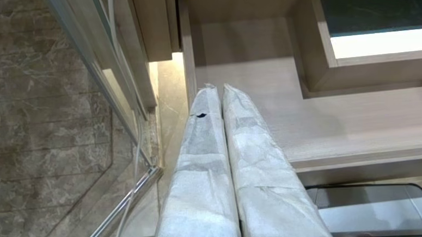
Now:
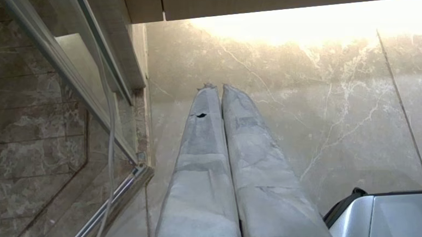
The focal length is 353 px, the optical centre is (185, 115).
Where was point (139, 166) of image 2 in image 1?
[153, 167]
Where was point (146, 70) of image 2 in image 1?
[157, 91]
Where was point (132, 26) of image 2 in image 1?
[148, 63]
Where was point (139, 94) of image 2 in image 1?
[152, 111]
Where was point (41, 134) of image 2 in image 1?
[76, 142]
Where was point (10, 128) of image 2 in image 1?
[51, 137]
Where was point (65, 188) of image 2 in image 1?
[96, 183]
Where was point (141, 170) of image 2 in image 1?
[154, 170]
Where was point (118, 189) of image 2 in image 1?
[137, 185]
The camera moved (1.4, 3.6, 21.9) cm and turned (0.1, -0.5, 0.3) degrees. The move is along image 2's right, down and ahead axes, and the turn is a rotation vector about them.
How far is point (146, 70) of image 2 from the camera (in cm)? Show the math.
Match in image 1: (157, 91)
Lens distortion: small
Corrected for the turn = (157, 91) rotated by (-0.1, 0.5, -0.3) degrees = (160, 92)
Shift in y = 92 - 70 = 22 px
Pixels from centre = 92 - 115 = -23 px
Depth = (focal length × move down - pixels from centre × move ahead) / shift = (353 × 3.6 - (-23) × 21.9) / 22 = (1270.8 - (-503.7)) / 22 = 1774.5 / 22 = 80.7 cm
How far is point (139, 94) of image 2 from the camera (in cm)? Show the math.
Match in image 1: (152, 111)
Lens distortion: small
Corrected for the turn = (152, 111) rotated by (-0.1, 0.5, -0.3) degrees = (155, 112)
Shift in y = 112 - 94 = 18 px
Pixels from centre = 112 - 115 = -3 px
Depth = (focal length × move down - pixels from centre × move ahead) / shift = (353 × 3.6 - (-3) × 21.9) / 18 = (1270.8 - (-65.7)) / 18 = 1336.5 / 18 = 74.2 cm
